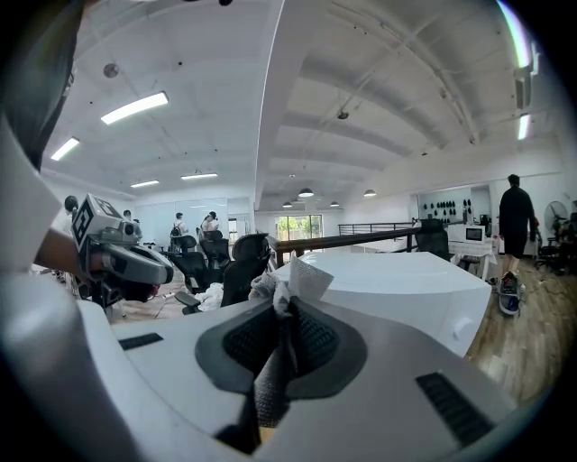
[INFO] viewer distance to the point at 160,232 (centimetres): 432
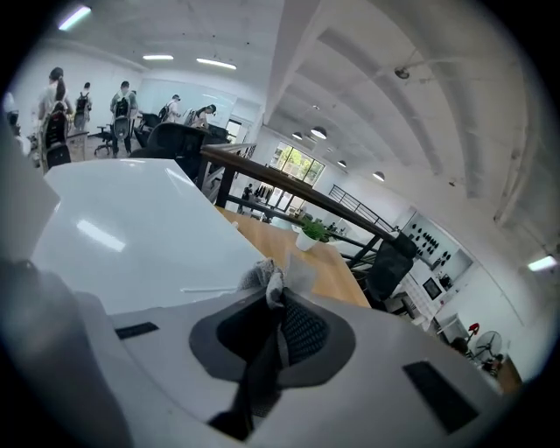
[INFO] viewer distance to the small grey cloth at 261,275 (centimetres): 11
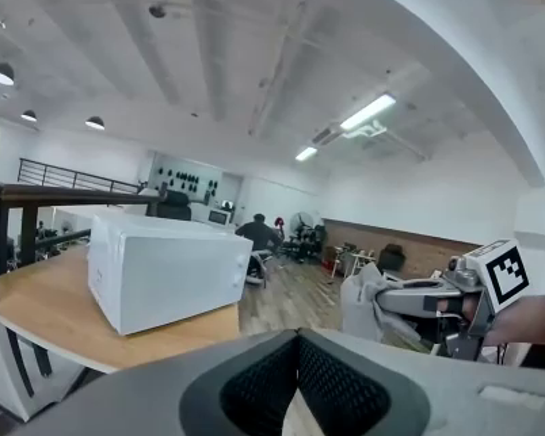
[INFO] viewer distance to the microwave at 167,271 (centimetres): 50
